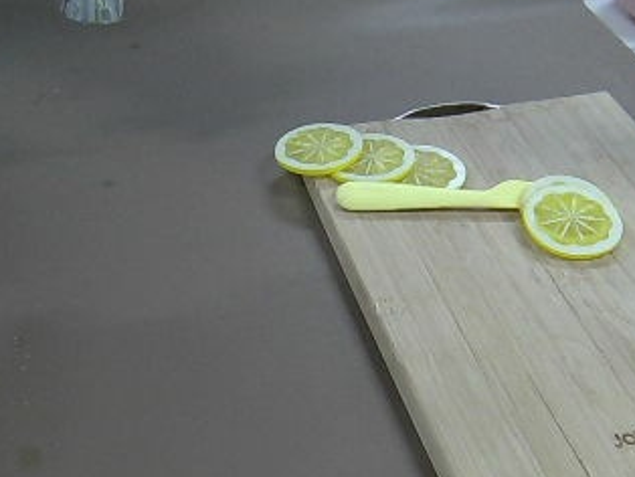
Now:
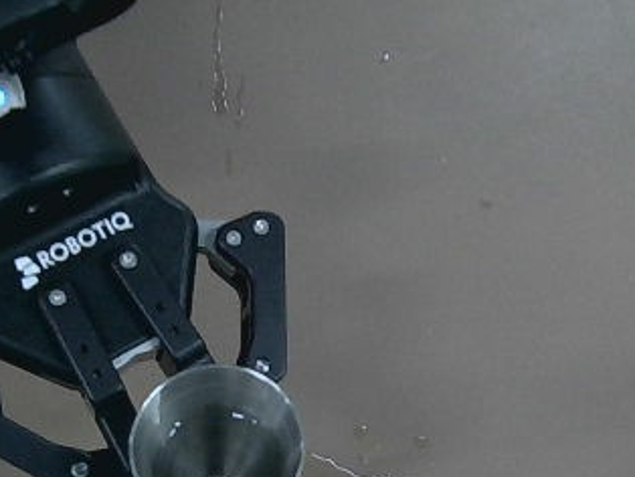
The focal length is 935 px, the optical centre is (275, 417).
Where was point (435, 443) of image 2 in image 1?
[32, 342]
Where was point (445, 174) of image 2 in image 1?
[77, 167]
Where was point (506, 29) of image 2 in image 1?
[145, 80]
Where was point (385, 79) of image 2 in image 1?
[36, 112]
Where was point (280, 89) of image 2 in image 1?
out of view
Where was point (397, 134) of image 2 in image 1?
[40, 144]
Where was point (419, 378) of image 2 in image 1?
[27, 299]
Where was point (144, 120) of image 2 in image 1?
out of view
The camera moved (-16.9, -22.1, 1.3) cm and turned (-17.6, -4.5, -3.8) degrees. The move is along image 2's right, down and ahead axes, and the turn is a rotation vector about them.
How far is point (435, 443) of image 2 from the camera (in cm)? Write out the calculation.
Same point in image 1: (32, 342)
Lens distortion: small
Corrected for the turn = (32, 342) rotated by (17.6, 4.5, 3.8) degrees = (109, 25)
Disparity in y = 25 − 443 = -418 px
Pixels from centre = 25 − 417 = -392 px
Depth = (focal length × move down − pixels from centre × move ahead) ÷ disparity = (935 × (-22.1) − (-392) × 1.3) ÷ (-418) = (-20663.5 − (-509.6)) ÷ (-418) = -20153.9 ÷ (-418) = 48.2 cm
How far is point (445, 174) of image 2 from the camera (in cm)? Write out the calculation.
Same point in image 1: (77, 167)
Lens distortion: small
Corrected for the turn = (77, 167) rotated by (17.6, 4.5, 3.8) degrees = (159, -186)
Disparity in y = -186 − 174 = -360 px
Pixels from centre = -186 − 417 = -603 px
Depth = (focal length × move down − pixels from centre × move ahead) ÷ disparity = (935 × (-22.1) − (-603) × 1.3) ÷ (-360) = (-20663.5 − (-783.9)) ÷ (-360) = -19879.6 ÷ (-360) = 55.2 cm
